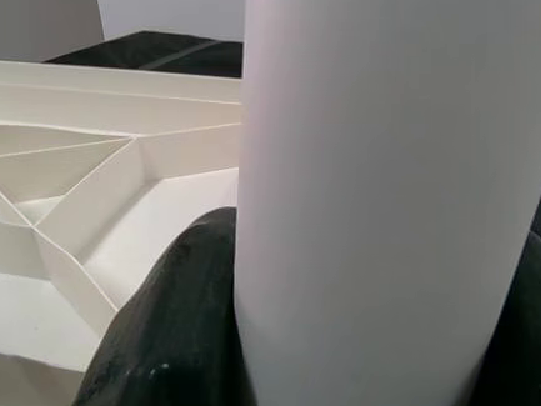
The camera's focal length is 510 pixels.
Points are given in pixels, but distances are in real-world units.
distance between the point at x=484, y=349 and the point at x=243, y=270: 3 cm
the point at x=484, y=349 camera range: 6 cm
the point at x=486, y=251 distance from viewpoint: 5 cm
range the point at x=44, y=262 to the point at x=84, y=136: 13 cm
